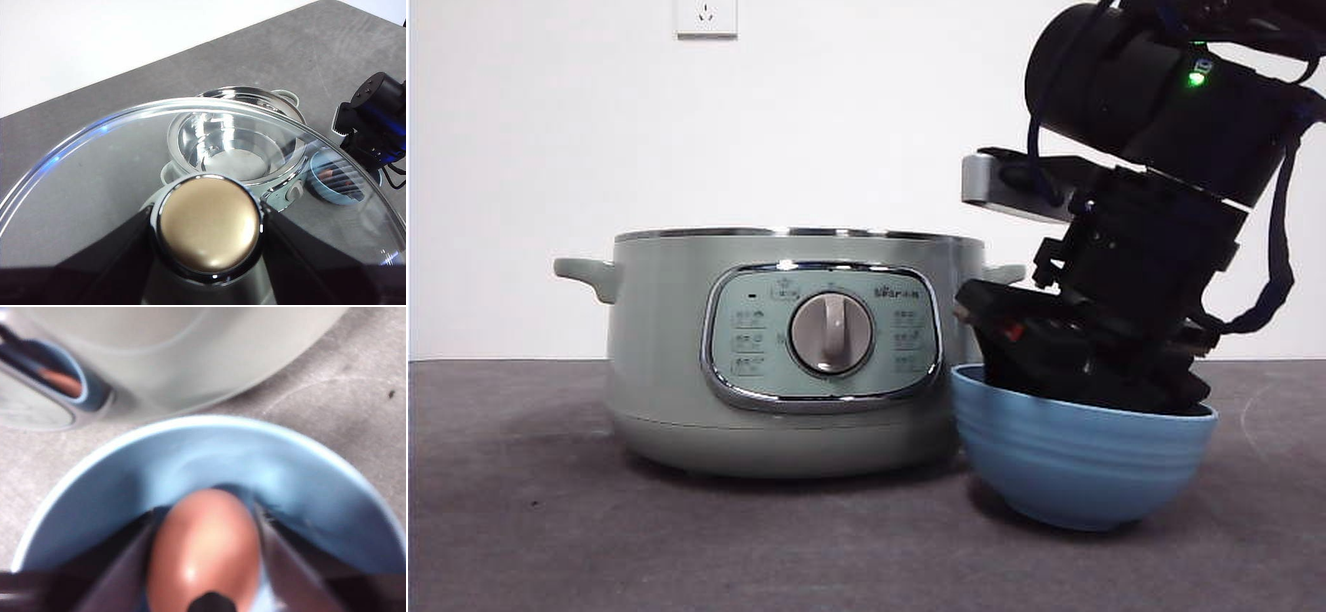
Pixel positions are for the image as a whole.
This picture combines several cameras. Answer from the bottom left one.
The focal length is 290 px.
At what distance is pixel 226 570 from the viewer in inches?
3.94

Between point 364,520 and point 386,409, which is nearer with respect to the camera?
point 364,520

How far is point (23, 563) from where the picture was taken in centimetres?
9.5

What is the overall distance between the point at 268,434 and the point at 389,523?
43 millimetres

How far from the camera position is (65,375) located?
73 millimetres

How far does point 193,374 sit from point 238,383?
22 millimetres

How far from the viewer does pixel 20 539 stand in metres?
0.16

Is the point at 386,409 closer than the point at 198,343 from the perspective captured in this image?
No

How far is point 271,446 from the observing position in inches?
3.94

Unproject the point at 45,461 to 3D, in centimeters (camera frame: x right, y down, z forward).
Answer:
(-8.4, 0.1, 16.0)

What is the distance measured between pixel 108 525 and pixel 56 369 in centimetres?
6.7

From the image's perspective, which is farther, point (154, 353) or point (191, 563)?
point (191, 563)

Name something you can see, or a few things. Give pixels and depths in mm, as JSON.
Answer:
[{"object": "egg", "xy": [205, 554], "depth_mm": 101}]

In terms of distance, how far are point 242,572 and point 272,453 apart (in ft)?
0.14

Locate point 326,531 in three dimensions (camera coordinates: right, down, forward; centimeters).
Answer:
(4.6, 2.7, 11.0)

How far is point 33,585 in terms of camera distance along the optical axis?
0.06 meters

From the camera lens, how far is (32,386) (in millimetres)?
70

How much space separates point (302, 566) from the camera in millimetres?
87
